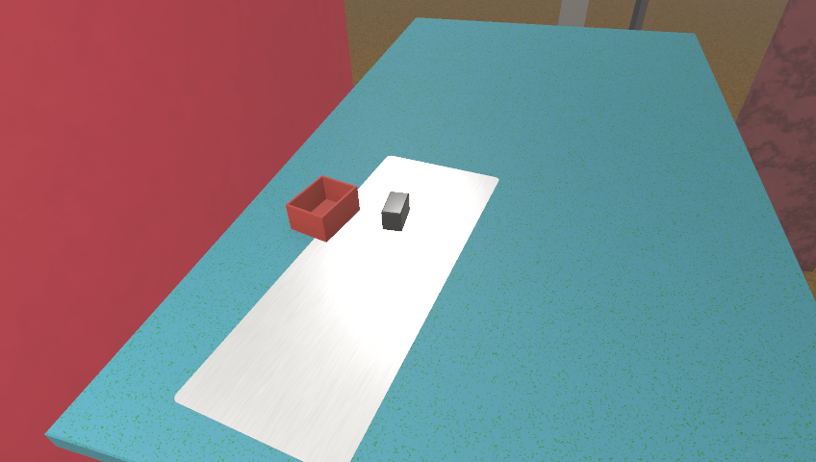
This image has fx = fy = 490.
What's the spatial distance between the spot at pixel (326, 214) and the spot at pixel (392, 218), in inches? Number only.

4

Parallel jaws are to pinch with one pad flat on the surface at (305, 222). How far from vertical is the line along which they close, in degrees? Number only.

90

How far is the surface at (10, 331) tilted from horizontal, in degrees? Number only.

90

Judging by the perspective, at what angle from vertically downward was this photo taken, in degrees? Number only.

50

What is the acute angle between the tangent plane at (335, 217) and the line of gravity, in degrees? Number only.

0

